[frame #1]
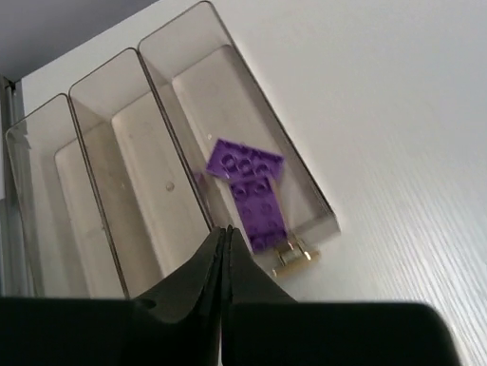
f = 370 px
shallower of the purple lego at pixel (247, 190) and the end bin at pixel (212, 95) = the purple lego
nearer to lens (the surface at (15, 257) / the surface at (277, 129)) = the surface at (277, 129)
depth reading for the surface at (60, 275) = 36.5 cm
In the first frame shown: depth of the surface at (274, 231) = 28.9 cm
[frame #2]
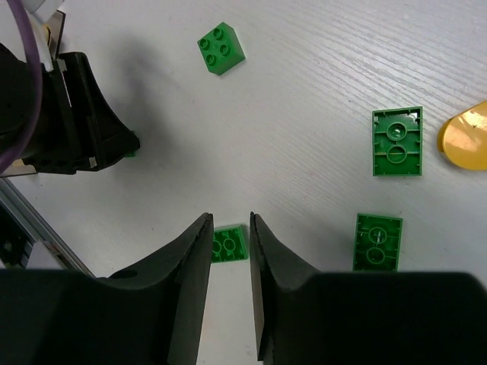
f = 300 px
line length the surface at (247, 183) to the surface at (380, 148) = 12.5 cm
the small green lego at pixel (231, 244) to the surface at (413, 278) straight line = 26.1 cm
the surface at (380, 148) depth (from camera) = 22.0 cm
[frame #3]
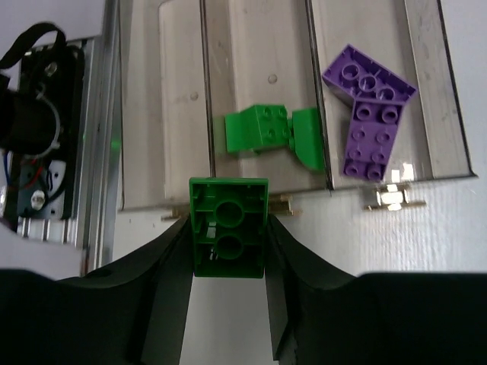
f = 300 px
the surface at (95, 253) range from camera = 31.3 cm
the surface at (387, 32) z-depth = 24.5 cm
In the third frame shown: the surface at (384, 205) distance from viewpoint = 19.3 cm
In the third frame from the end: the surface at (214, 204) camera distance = 33.4 cm
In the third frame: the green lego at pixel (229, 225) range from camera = 12.7 cm
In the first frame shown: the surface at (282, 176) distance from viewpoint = 32.2 cm
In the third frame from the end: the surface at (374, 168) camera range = 29.9 cm
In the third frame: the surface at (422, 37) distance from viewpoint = 21.6 cm
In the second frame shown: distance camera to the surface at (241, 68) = 28.0 cm
